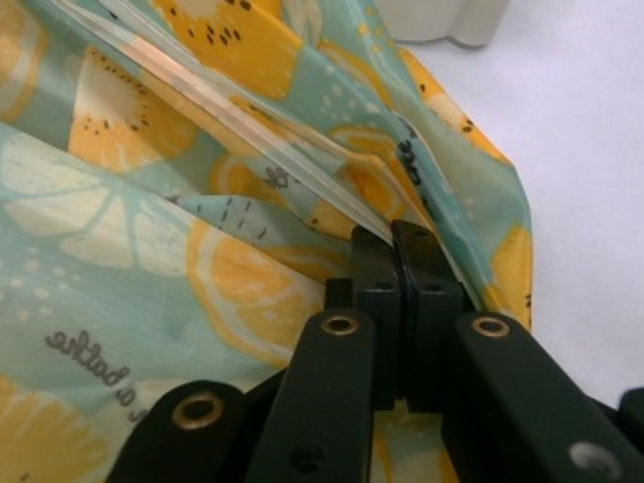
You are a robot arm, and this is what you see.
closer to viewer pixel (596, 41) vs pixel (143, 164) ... Pixel (143, 164)
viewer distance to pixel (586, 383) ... 0.102 metres
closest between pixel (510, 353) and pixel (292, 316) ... Pixel (510, 353)
